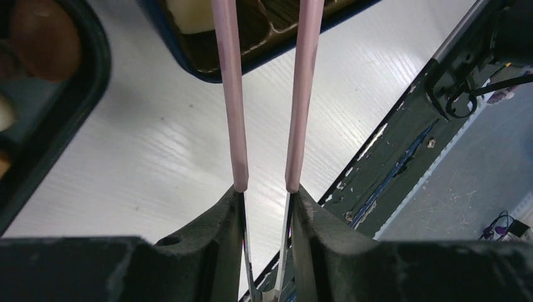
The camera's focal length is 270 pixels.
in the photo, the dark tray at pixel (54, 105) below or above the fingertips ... Above
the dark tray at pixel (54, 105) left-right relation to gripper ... Left
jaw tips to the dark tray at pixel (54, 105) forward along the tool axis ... 34 millimeters
